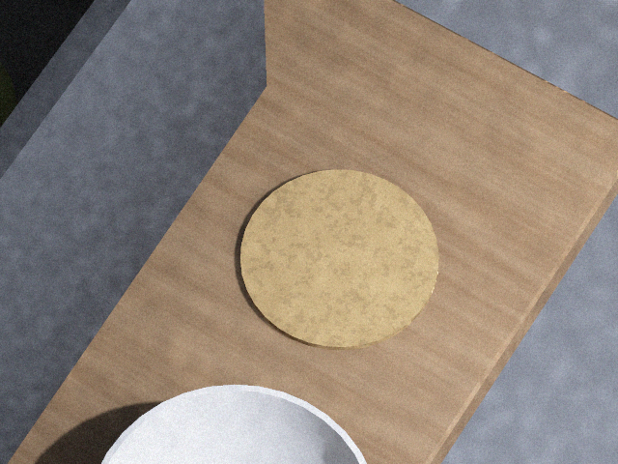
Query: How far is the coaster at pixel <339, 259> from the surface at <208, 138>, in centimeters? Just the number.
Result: 8.8
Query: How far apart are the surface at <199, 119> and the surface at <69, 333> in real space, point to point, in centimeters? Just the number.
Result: 12.2
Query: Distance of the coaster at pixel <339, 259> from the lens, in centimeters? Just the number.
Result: 119.4
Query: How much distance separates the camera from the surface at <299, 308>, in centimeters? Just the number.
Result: 118.1
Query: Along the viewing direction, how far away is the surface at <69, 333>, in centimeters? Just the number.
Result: 114.1
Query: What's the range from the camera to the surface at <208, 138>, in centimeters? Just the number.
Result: 119.5
